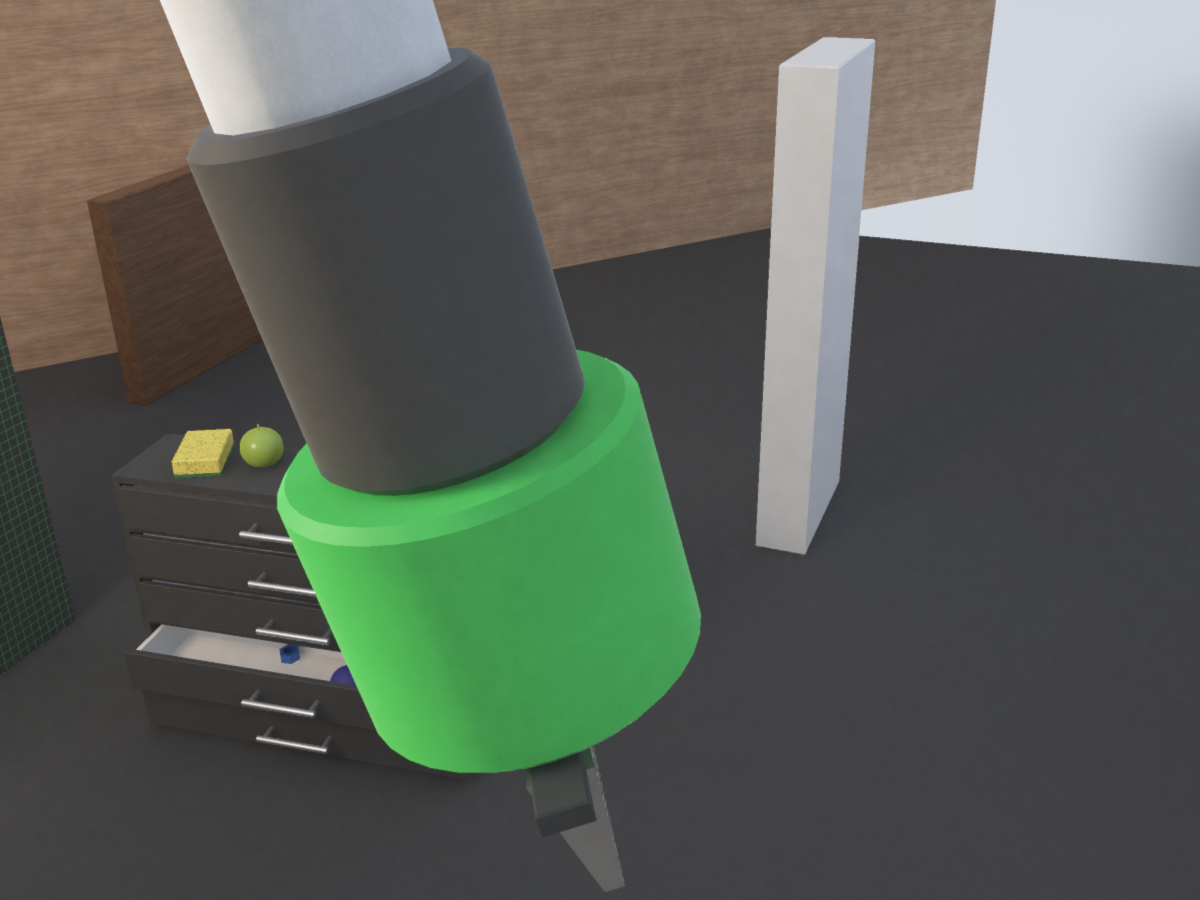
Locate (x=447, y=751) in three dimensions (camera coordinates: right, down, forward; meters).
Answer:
(-0.032, 0.063, 0.253)

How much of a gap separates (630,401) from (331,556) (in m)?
0.068

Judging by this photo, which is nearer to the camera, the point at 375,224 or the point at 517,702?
the point at 375,224

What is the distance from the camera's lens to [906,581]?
2.486m

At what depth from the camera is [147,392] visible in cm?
332.8

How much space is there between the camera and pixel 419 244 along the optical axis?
0.213 m

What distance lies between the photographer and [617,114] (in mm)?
4258

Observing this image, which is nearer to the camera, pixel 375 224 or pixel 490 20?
pixel 375 224

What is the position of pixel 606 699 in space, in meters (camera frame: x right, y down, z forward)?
(0.001, 0.052, 0.250)

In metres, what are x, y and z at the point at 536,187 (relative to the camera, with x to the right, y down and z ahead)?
(-0.221, -0.912, 4.207)

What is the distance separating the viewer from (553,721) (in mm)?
247

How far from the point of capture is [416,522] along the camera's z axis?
22.7 centimetres

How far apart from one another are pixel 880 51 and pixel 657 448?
2483 mm

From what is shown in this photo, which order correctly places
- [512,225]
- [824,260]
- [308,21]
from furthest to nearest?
[824,260] > [512,225] > [308,21]

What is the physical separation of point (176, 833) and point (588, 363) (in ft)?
6.033

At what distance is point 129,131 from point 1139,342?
9.972 feet

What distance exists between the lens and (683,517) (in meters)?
2.737

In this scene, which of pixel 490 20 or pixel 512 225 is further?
pixel 490 20

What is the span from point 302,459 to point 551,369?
65mm

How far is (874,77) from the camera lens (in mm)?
4772

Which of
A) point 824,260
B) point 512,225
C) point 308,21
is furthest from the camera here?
point 824,260

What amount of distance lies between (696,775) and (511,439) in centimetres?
183.1

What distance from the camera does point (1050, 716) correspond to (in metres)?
2.097
